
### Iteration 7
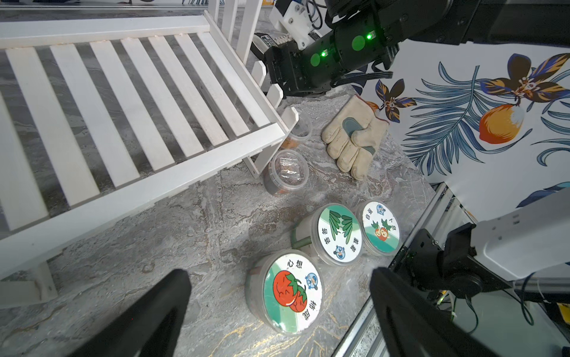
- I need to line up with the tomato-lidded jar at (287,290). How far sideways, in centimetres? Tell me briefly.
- Approximately 0.7 cm to the right.

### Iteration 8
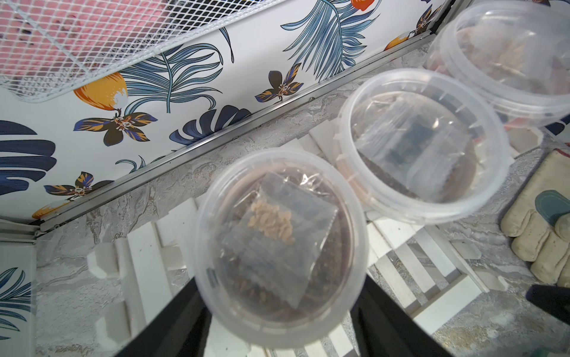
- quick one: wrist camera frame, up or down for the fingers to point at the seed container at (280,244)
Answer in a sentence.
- Shift up.

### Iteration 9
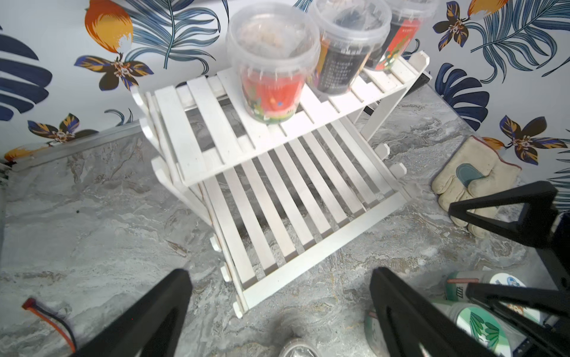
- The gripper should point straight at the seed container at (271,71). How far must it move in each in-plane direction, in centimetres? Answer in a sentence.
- Translate 0.6 cm to the left and 8.1 cm up.

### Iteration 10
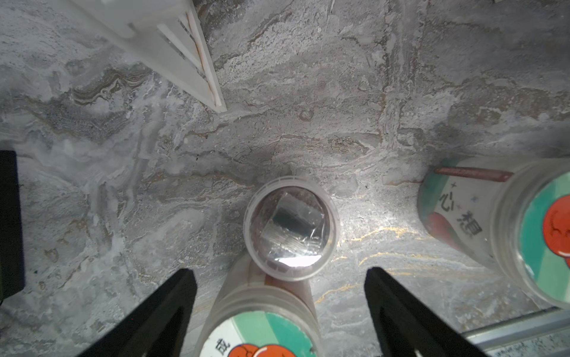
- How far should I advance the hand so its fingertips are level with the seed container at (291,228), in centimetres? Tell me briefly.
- 4.8 cm.
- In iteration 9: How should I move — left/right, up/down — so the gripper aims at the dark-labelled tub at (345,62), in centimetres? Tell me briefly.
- About 5.5 cm to the right and 8.6 cm up.
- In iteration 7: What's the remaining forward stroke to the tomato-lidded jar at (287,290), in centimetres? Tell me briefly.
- Around 8.5 cm to go.
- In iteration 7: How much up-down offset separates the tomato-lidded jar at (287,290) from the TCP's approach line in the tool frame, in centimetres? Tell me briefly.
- 13.6 cm down in the wrist view.
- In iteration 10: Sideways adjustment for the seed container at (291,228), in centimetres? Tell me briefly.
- About 0.8 cm to the right.
